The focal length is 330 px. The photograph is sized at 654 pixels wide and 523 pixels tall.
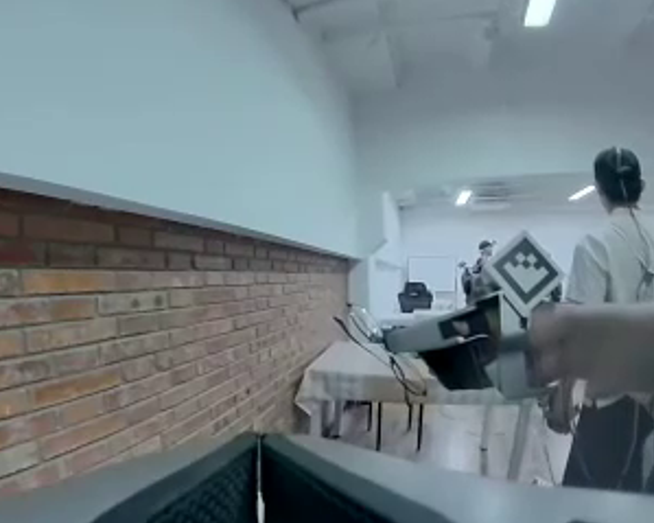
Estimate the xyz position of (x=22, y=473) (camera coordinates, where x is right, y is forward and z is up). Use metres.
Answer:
(-0.563, 0.391, -0.422)

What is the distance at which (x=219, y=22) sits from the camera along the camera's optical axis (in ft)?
3.103

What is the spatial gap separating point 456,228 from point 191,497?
692.5 centimetres

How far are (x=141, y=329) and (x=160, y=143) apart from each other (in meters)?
0.480

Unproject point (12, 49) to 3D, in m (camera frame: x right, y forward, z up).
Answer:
(-0.472, 0.319, 0.355)

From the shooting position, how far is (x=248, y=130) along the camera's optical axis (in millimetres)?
1111

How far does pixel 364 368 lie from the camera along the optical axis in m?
1.751

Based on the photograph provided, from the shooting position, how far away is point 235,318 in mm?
1214

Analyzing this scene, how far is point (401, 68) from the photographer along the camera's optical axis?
316.7 centimetres

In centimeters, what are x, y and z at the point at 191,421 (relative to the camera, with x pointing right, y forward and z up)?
(-41.3, 91.9, -51.5)

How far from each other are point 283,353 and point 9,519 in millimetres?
1659

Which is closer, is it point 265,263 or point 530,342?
point 530,342

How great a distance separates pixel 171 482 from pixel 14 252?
26.00 inches

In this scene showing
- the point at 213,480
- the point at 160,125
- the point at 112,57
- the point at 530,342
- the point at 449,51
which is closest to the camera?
the point at 213,480

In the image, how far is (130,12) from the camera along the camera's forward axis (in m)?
0.565

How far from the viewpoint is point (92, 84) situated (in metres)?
0.487

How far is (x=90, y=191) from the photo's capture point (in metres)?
0.493

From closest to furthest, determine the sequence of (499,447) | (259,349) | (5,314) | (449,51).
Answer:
(5,314), (259,349), (499,447), (449,51)

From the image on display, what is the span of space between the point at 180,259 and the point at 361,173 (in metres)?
2.597

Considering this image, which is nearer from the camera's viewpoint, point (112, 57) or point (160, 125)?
point (112, 57)

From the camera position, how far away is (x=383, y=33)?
7.976ft

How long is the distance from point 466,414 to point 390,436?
34.03 inches

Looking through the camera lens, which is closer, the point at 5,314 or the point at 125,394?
the point at 5,314
